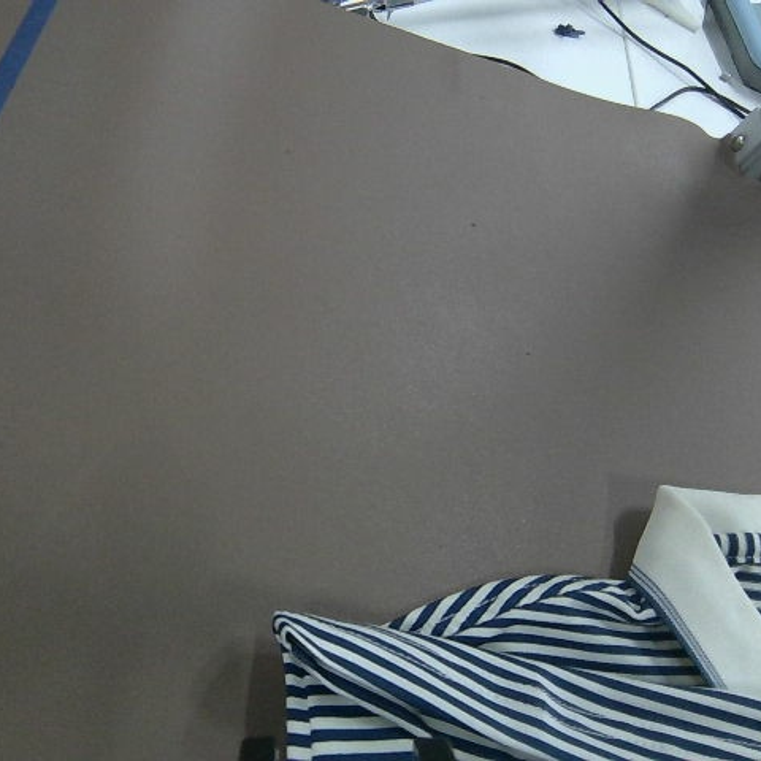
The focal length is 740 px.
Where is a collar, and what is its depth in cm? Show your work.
Position in the image: (680, 569)
Edges: (716, 493), (716, 687)
Apparent size = 687 - 493 = 194 px
True size ≈ 7.4 cm
Depth = focal length × true size / apparent size = 740 × 7.4 / 194 = 28.2 cm
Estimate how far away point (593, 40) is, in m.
0.651
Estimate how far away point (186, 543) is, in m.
0.233
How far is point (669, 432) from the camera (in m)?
0.311
